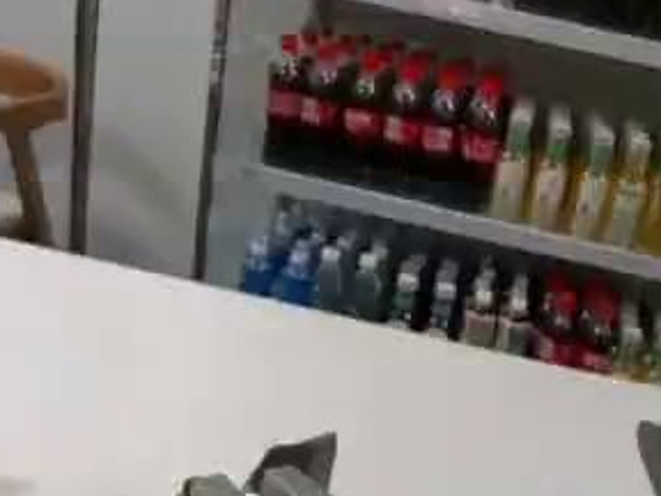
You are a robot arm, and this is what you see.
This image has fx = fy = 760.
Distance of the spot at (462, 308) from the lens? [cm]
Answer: Around 144.4 cm.
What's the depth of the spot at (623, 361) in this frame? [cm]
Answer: It's about 133.8 cm away.
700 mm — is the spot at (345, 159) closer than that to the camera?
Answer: no
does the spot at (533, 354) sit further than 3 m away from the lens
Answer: no
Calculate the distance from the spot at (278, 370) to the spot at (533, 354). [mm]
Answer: Estimated: 932 mm.
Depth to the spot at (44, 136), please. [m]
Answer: Roughly 2.239 m.
